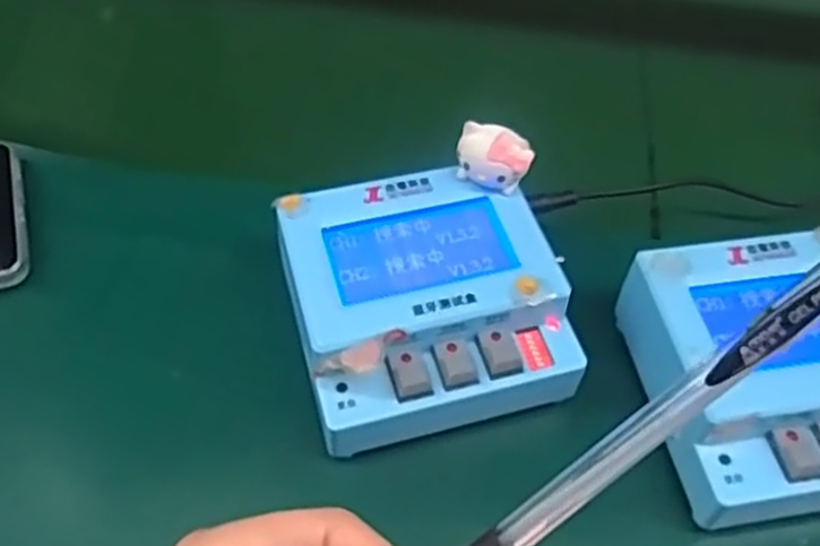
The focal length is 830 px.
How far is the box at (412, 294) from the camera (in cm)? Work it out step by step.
Edges: (298, 335), (564, 271)
Actual span ~ 10.9 cm
Span in pixels = sqrt((564 - 298)**2 + (335 - 271)**2) = 274 px
Distance from the camera = focal length * actual span / span in pixels = 830 * 10.9 / 274 = 33.0 cm
